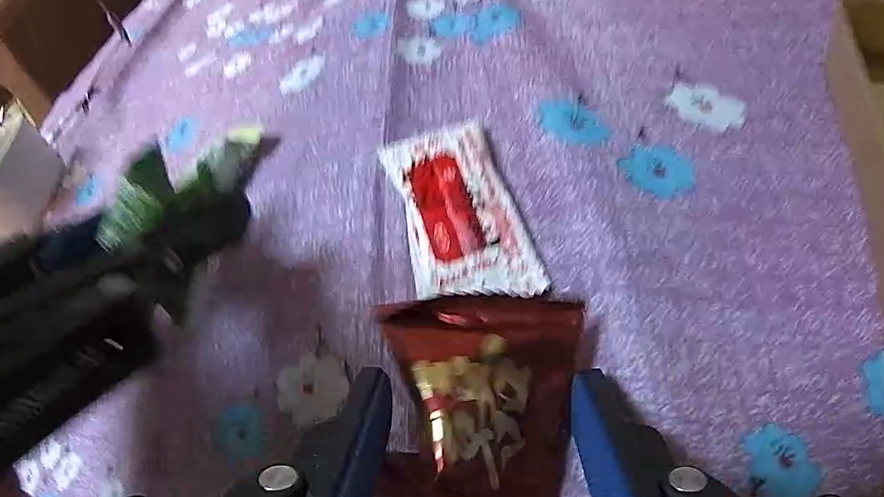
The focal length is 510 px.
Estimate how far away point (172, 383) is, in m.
0.164
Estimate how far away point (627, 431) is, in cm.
8.7
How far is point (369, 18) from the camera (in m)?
0.245
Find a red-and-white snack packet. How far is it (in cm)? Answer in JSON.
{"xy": [469, 242], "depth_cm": 15.4}
